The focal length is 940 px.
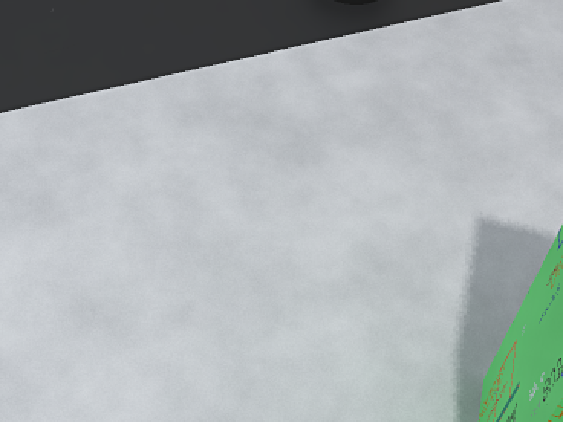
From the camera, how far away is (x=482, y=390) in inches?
17.40

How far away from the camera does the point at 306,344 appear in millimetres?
452

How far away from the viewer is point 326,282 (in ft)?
1.561

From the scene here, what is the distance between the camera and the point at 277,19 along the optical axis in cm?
60.0

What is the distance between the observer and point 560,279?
0.332 metres
